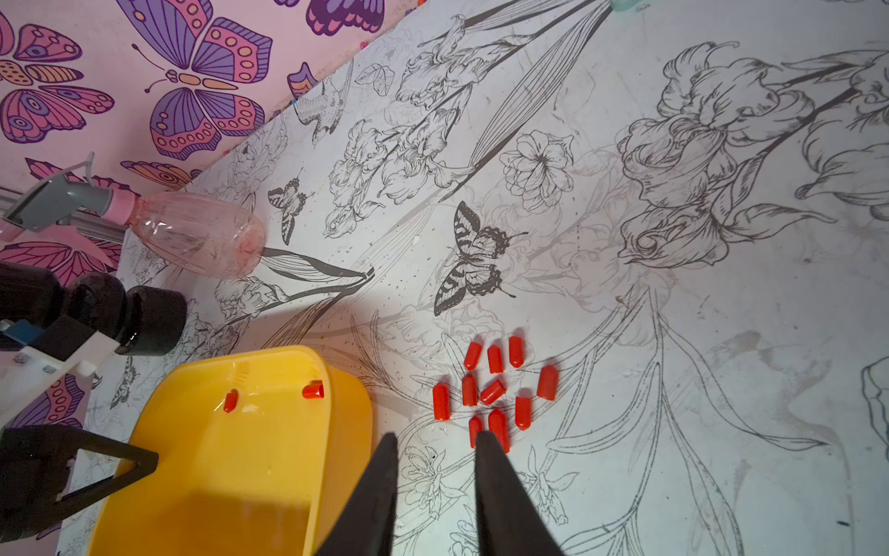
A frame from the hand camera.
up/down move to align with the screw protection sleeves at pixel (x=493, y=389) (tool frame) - down 3in
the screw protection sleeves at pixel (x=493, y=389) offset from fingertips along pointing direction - 4in
